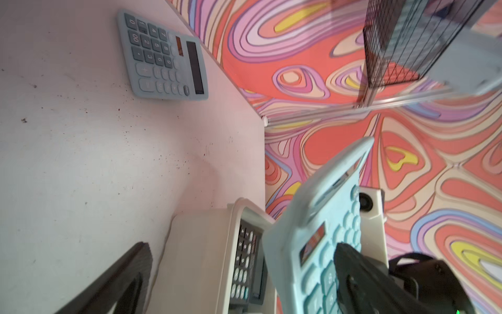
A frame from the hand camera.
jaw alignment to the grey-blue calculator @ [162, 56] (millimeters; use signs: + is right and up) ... [-154, 92]
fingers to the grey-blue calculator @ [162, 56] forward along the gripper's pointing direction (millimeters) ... 280
